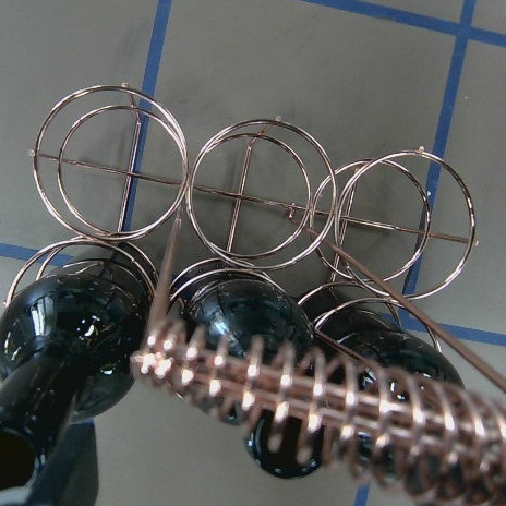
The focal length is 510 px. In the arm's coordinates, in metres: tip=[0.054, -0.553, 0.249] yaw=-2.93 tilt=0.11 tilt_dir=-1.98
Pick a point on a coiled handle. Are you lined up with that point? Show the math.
Coiled handle: pixel (462, 448)
Spot straight below the gripper: (205, 309)
Gap right in the picture ≈ 0.029 m
Gap up in the picture ≈ 0.021 m (measured parallel to the ground, though from here the point appears below the landing spot)
Picture right, in the arm's axes = (cos(yaw), sin(yaw)) = (cos(-2.93), sin(-2.93)) = (-0.978, -0.210)
Picture up, in the arm's axes = (-sin(yaw), cos(yaw)) = (0.210, -0.978)
Move = gap right · picture right + gap up · picture up = 0.029 · (-0.978, -0.210) + 0.021 · (0.210, -0.978) = (-0.024, -0.027) m
Target = tip + move = (0.054, -0.553) + (-0.024, -0.027) = (0.030, -0.580) m
Distance to move = √((-0.024)² + (-0.027)²) = 0.036 m
Lined up (within 0.02 m)? 0.036 ≥ 0.02, so no
